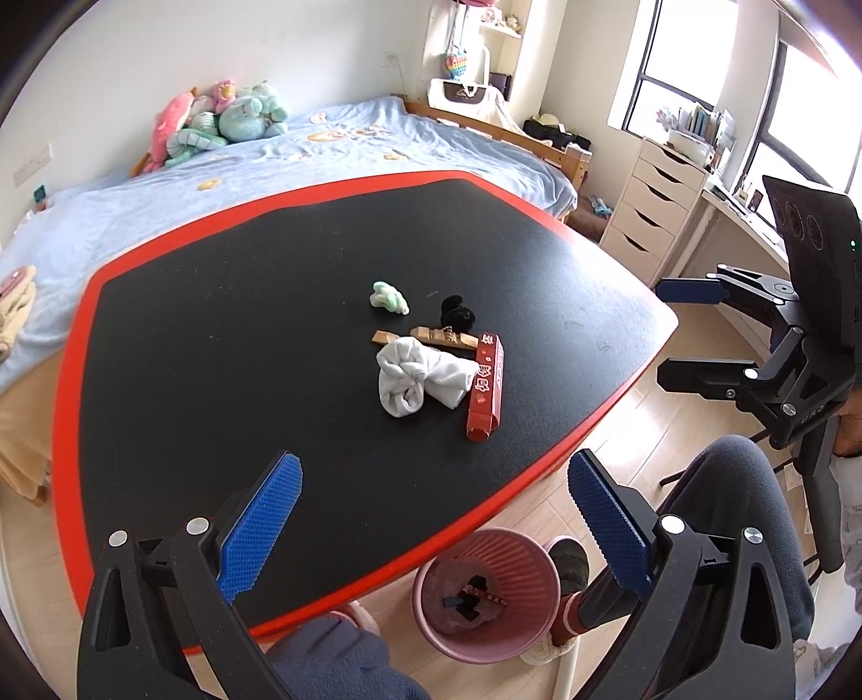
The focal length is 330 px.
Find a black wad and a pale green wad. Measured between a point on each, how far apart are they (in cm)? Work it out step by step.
Black wad: at (458, 315), depth ≈ 27.0 cm
Pale green wad: at (389, 298), depth ≈ 27.9 cm
Difference across the image ≈ 6.1 cm
Depth difference = 27.9 - 27.0 = 0.9 cm
Straight-line distance = √(difference across the image² + depth difference²) = √(6.1² + 0.9²) = 6.2 cm
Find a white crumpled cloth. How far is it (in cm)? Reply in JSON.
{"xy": [417, 377], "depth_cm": 21.0}
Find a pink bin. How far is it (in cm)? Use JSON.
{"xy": [487, 590], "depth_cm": 51.8}
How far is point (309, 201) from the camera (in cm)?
42.6
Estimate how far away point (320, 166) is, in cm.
70.9
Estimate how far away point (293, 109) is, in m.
1.093
